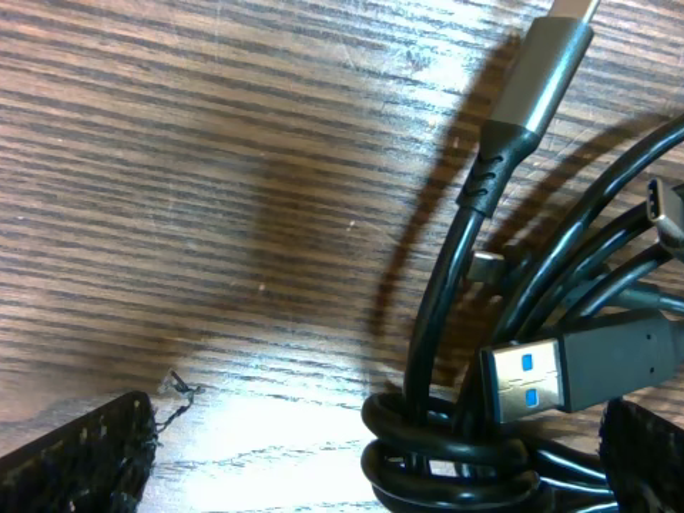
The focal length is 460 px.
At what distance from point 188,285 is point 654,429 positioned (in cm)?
9.5

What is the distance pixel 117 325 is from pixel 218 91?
0.184 ft

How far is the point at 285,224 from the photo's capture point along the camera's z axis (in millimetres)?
103

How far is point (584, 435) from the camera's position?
11.5cm

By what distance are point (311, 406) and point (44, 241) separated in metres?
0.07

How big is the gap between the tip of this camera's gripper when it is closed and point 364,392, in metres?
0.02

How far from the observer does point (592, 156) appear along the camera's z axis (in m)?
0.10

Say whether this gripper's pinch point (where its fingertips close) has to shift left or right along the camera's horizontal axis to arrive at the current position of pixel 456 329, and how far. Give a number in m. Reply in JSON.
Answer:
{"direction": "right", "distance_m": 0.019}

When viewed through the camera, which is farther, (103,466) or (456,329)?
(456,329)

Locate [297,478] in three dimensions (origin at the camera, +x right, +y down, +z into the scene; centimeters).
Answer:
(-1.1, 5.6, 11.7)

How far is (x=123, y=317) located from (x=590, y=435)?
118 millimetres

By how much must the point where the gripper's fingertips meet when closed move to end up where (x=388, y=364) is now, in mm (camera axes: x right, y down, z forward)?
(3, -8, 15)

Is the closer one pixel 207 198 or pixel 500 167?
pixel 500 167

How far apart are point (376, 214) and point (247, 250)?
29 mm

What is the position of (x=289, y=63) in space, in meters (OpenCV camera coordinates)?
(-0.010, -0.039, 0.096)

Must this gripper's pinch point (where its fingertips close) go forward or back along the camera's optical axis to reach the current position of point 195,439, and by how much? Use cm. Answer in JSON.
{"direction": "forward", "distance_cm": 2.0}

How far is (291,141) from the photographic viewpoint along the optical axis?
0.10 metres

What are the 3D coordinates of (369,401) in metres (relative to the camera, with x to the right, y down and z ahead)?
(0.006, 0.029, 0.092)

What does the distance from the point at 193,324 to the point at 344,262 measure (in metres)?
0.04

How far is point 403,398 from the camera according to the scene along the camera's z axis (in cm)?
8.9

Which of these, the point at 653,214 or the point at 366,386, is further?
the point at 366,386

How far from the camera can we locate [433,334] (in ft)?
0.28

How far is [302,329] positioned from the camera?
108 mm

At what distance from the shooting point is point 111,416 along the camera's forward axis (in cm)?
8.5

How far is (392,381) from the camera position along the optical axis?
0.11 metres
